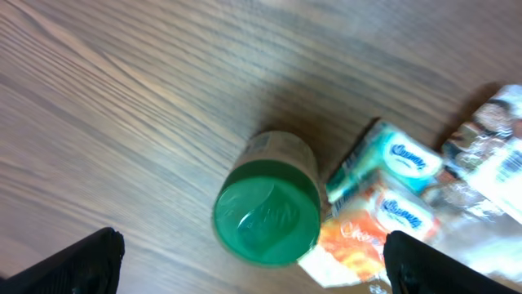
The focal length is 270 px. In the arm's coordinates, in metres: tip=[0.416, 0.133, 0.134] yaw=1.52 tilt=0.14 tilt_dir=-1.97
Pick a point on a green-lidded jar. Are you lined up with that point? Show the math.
Green-lidded jar: at (267, 207)
Going straight down, the gripper lands at: (273, 164)
Error right in the picture ≈ -0.003 m
Error up in the picture ≈ -0.021 m
Picture right, in the arm's axes = (cos(yaw), sin(yaw)) = (cos(1.52), sin(1.52)) = (0.051, 0.999)
Picture up, in the arm's axes = (-sin(yaw), cos(yaw)) = (-0.999, 0.051)
Move = error right * picture right + error up * picture up = -0.003 * (0.051, 0.999) + (-0.021) * (-0.999, 0.051) = (0.021, -0.004) m
New position = tip + move = (0.416, 0.133) + (0.021, -0.004) = (0.437, 0.129) m
Distance to move = sqrt(0.021^2 + (-0.004)^2) = 0.021 m
Lined up (within 0.02 m)? 0.021 >= 0.02, so no
